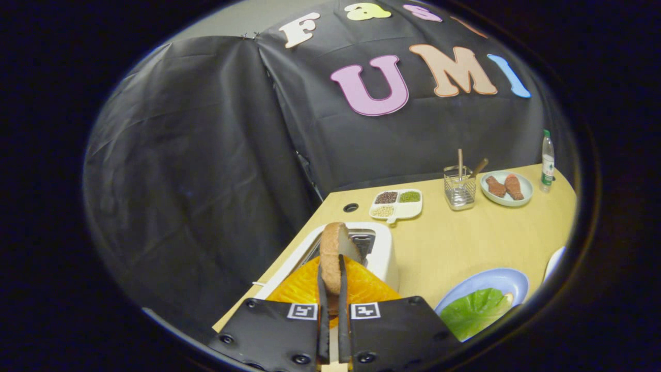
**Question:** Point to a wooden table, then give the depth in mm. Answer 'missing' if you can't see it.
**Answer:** (x=444, y=243), 310 millimetres

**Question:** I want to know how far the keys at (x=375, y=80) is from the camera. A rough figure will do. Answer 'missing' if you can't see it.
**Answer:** missing

